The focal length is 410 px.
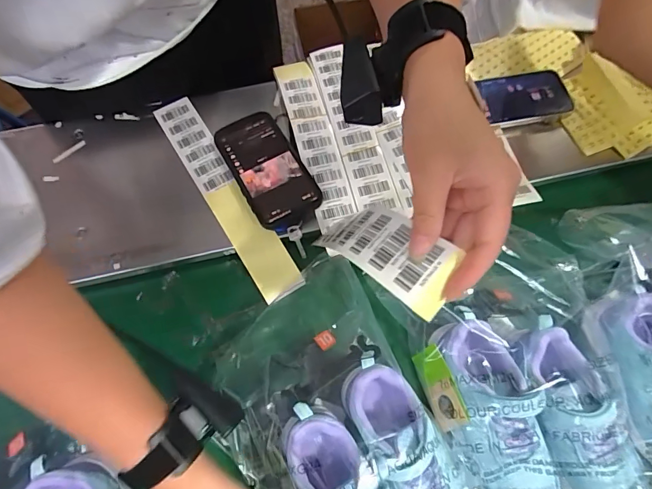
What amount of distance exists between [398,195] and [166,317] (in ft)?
1.02

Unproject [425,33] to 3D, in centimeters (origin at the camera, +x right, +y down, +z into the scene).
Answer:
(6.5, -13.9, 27.4)

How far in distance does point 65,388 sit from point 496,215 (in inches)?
12.40

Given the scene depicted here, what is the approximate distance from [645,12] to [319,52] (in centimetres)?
37.3

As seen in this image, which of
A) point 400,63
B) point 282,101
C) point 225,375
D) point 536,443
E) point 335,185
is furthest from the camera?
point 282,101

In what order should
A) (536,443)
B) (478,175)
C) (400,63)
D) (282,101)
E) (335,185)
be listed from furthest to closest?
(282,101), (335,185), (536,443), (400,63), (478,175)

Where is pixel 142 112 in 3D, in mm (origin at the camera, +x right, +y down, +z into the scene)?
(-249, -179, 553)

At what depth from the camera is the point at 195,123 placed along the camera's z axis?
55.0 centimetres

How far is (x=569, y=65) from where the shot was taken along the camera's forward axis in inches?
22.93

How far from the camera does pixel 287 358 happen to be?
1.474ft

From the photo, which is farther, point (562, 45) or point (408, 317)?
point (562, 45)

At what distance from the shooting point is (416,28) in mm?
280

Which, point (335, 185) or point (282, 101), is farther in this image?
point (282, 101)

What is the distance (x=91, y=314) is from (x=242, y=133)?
0.981 ft

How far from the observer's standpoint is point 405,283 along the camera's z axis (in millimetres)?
275

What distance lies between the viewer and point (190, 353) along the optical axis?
0.45m

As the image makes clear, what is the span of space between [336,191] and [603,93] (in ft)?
1.24

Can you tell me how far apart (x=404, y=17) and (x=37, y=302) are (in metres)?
0.33

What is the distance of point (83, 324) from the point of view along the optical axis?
0.31 meters

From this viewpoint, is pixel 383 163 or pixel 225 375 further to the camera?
pixel 383 163

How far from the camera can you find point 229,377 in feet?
1.45

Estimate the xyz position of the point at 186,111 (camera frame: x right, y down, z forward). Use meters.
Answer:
(-0.191, -0.181, 0.557)

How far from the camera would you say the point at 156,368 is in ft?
1.19
